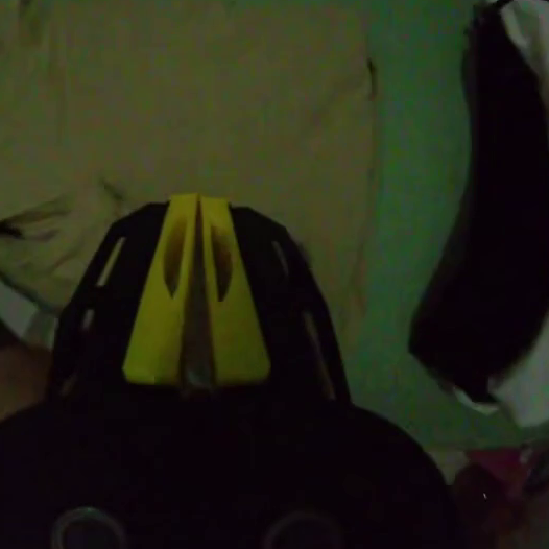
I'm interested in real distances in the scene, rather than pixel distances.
Question: How far is point 181,54 located from point 406,82?
Answer: Around 0.22 m.

Question: Looking at this photo, what's the depth of point 32,121?
Answer: About 0.18 m from the camera.

Question: Can you measure point 412,73 to point 72,239?
Answer: Estimated: 0.35 m.

